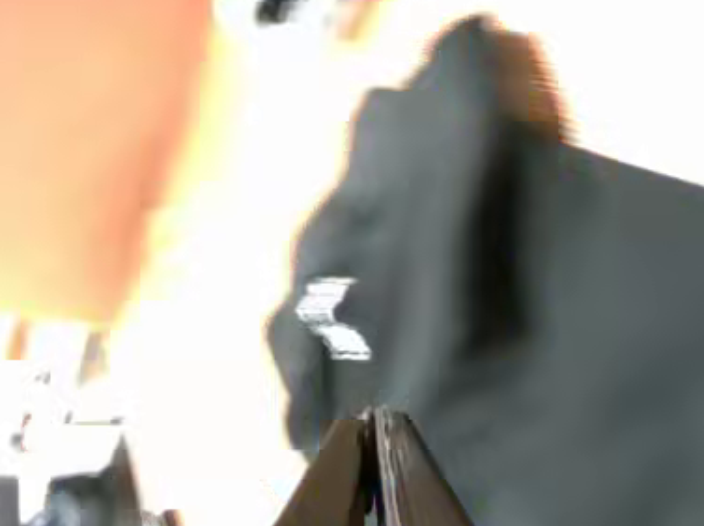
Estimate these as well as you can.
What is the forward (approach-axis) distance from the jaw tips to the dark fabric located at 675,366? 58 millimeters along the approach axis.
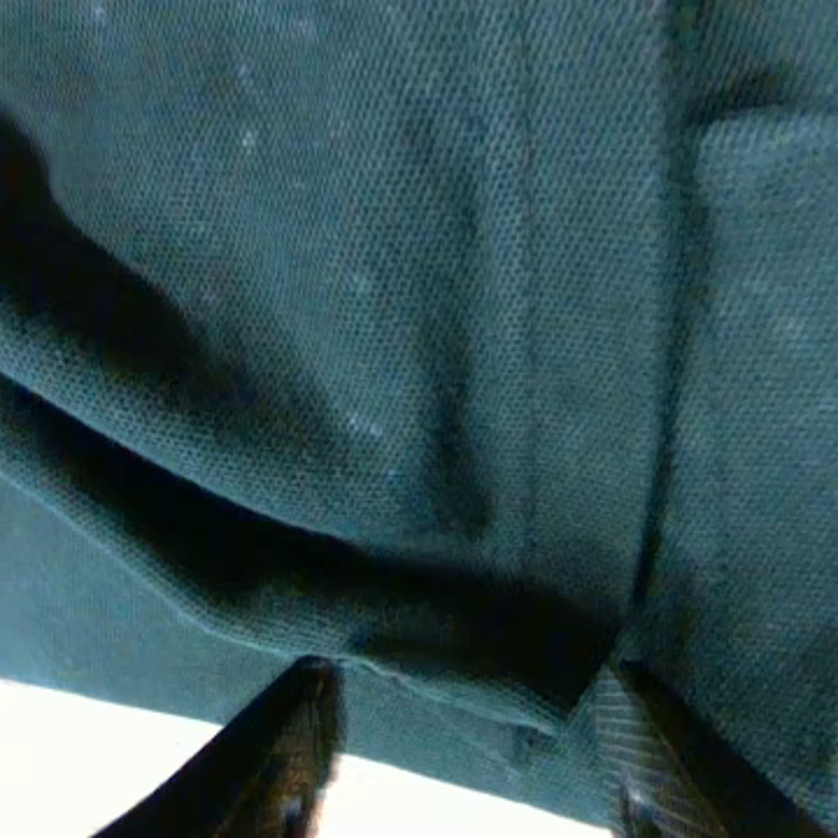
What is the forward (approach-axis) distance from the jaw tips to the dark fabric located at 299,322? 25 millimeters along the approach axis.
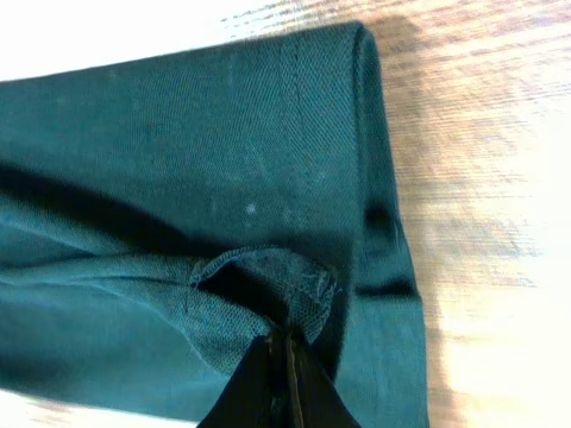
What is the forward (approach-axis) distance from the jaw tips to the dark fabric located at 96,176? 69 millimeters along the approach axis.
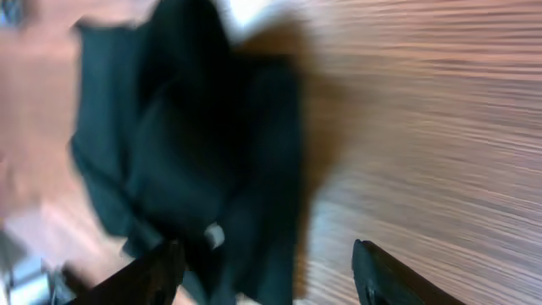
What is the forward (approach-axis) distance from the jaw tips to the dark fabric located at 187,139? 68 millimeters along the approach axis.
